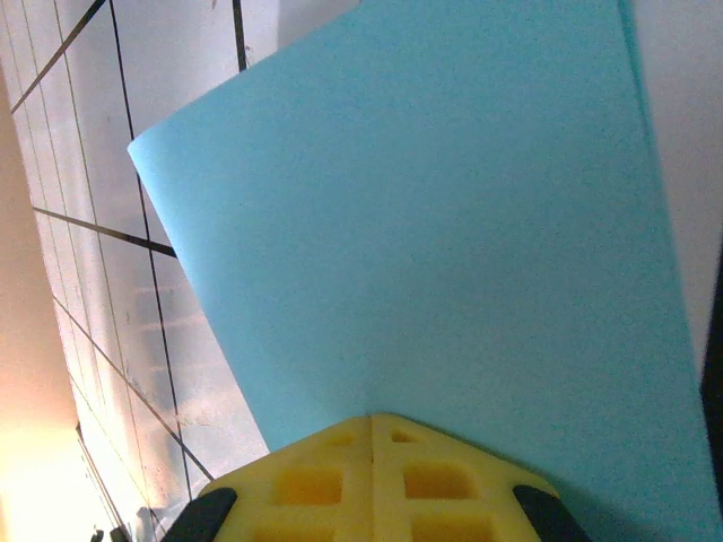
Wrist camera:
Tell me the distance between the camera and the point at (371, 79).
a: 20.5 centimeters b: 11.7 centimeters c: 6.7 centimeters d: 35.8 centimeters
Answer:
c
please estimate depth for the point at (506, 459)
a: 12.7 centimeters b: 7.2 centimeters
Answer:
b
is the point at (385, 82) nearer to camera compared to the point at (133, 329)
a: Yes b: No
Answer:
a
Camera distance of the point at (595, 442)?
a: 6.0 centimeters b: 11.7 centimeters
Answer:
a
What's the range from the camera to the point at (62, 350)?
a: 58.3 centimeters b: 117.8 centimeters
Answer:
a
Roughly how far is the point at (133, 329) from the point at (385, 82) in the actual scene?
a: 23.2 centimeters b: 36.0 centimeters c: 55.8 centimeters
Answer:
a
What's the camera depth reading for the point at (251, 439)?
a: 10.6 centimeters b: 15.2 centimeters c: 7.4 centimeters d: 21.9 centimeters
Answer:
b
